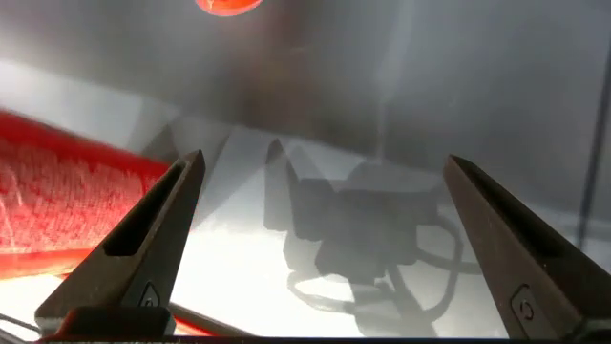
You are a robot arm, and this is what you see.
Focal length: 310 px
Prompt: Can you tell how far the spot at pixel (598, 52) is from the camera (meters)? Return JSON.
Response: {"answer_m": 0.197}

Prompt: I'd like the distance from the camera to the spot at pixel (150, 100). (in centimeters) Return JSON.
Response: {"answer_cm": 23.9}

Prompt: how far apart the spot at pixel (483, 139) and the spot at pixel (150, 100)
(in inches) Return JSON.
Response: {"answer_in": 9.4}

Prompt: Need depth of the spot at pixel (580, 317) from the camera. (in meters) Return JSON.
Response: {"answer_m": 0.063}

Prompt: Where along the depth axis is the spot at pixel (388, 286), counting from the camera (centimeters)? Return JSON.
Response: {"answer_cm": 18.4}

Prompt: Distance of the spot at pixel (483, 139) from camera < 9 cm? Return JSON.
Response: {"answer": false}

